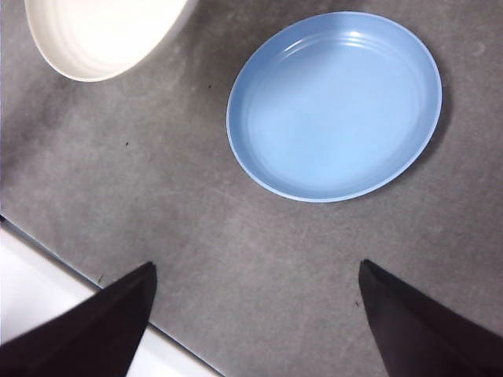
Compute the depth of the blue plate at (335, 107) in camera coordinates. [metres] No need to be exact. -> 0.35 metres.
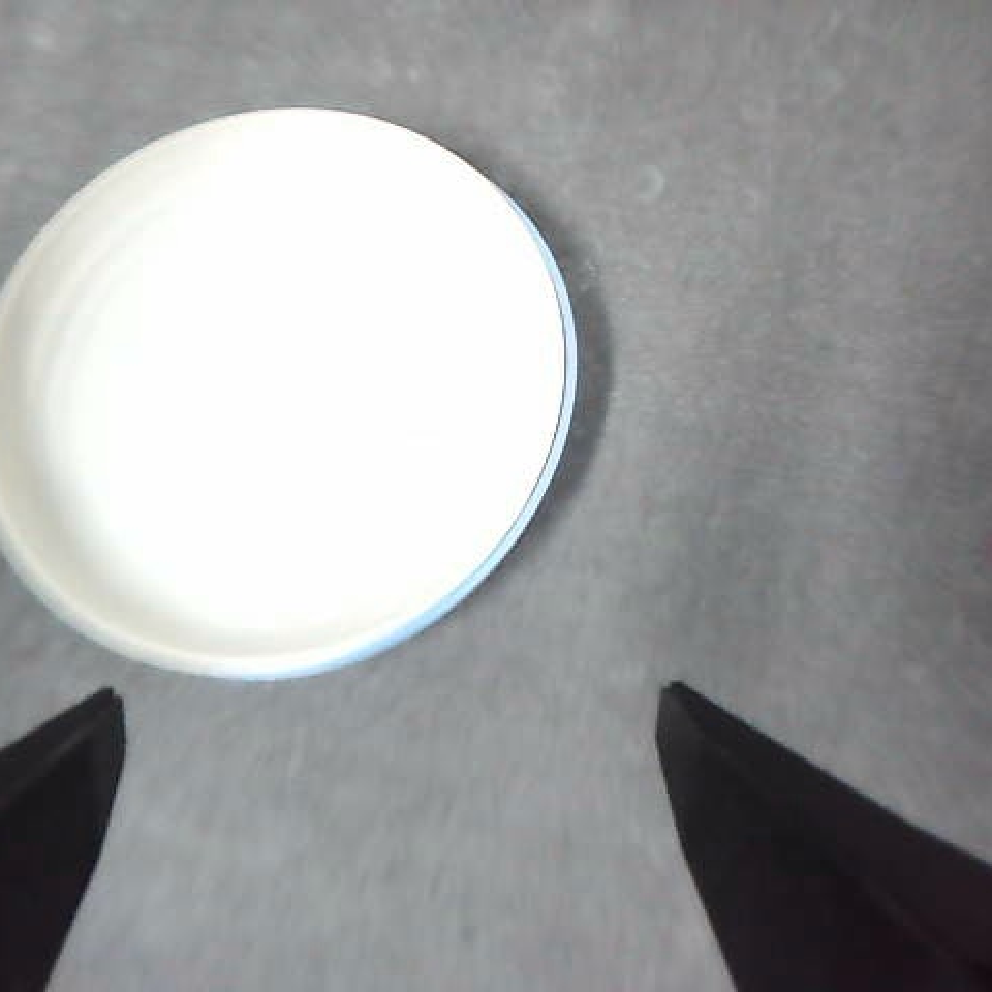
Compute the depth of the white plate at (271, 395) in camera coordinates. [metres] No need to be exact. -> 0.35 metres.
